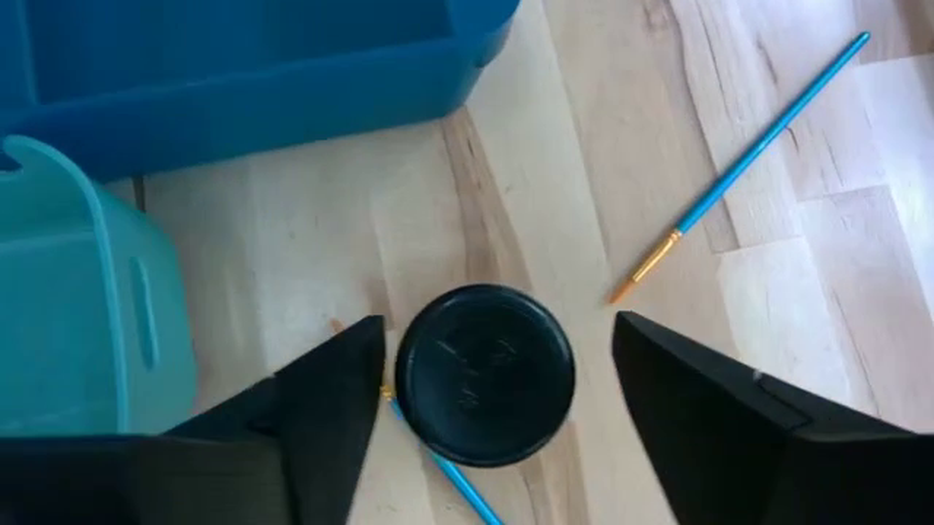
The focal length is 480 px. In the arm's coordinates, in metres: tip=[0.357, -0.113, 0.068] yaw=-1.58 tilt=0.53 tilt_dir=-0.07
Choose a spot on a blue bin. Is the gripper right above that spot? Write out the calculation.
Blue bin: at (206, 88)
Where the gripper would land: (509, 339)
Error right in the picture: about -0.078 m
Error up in the picture: about 0.063 m
Picture right, in the arm's axes = (cos(yaw), sin(yaw)) = (cos(-1.58), sin(-1.58)) = (-0.009, -1.000)
Picture up, in the arm's axes = (-sin(yaw), cos(yaw)) = (1.000, -0.009)
Move = error right * picture right + error up * picture up = -0.078 * (-0.009, -1.000) + 0.063 * (1.000, -0.009) = (0.064, 0.077) m
Goal = tip + move = (0.357, -0.113) + (0.064, 0.077) = (0.421, -0.036) m
Length of the move = sqrt(0.064^2 + 0.077^2) = 0.100 m
Lined up (within 0.02 m)? 0.100 >= 0.02, so no
